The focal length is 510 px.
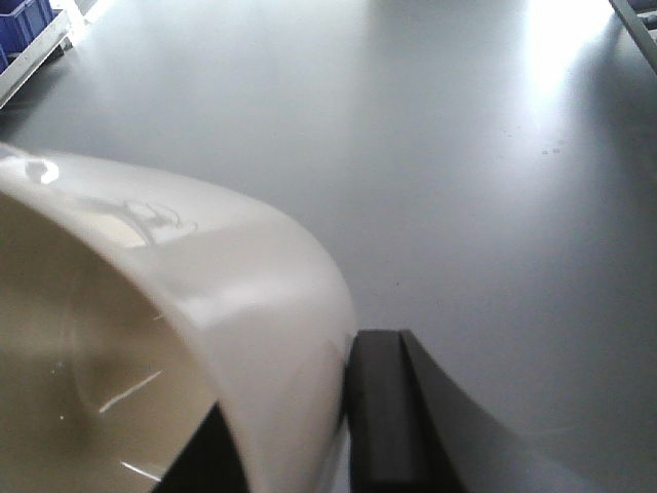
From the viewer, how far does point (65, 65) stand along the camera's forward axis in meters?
2.552

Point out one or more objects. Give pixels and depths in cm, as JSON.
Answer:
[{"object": "white bin", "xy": [174, 307], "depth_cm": 7.1}]

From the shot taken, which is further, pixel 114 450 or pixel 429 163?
pixel 429 163

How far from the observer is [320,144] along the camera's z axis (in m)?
1.815

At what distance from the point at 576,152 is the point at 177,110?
1515mm

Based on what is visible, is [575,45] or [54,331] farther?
[575,45]

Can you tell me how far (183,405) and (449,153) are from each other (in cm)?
161.9

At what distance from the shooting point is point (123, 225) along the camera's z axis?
0.080 meters

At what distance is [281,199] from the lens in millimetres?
1643

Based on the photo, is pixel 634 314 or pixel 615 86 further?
pixel 615 86

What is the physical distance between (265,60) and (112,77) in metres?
0.735

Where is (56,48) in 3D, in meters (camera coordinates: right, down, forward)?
(-1.415, -0.944, 2.682)

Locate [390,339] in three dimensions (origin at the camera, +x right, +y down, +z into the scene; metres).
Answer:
(0.014, 0.025, 0.114)

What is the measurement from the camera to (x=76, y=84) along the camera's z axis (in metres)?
2.387

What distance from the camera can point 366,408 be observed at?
0.094m

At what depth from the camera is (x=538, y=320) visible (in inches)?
48.13

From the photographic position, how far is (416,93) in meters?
1.941

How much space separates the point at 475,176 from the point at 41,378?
1555 millimetres
